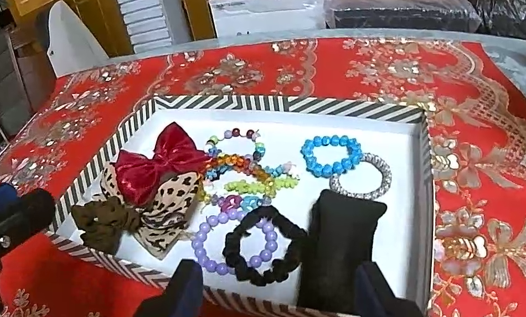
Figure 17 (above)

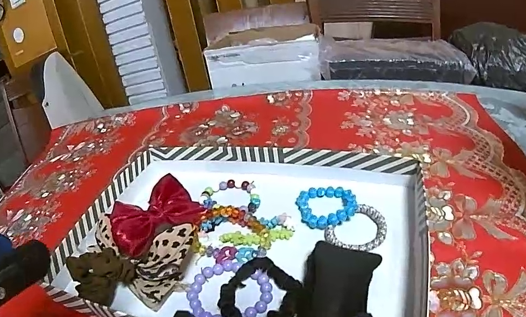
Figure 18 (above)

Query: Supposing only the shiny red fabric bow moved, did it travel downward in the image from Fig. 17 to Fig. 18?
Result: yes
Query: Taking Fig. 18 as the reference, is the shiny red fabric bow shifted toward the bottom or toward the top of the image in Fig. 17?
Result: toward the top
